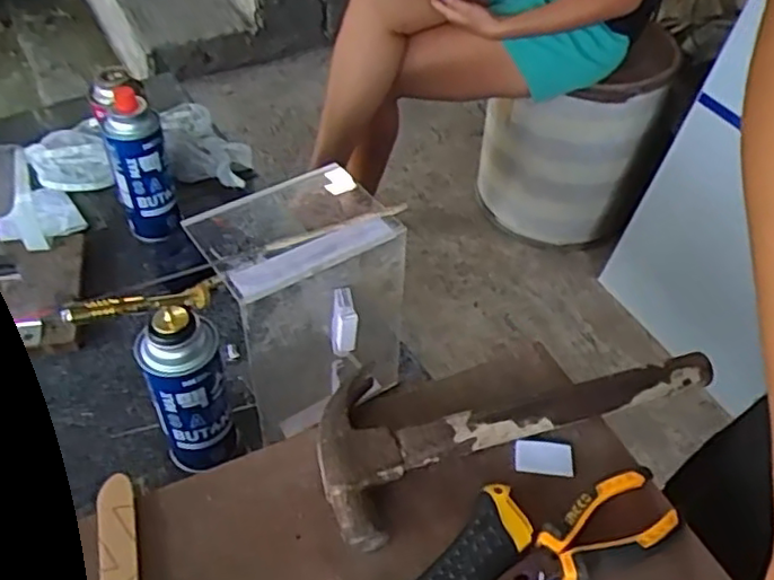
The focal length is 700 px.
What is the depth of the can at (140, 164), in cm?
84.4
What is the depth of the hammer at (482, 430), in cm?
50.4
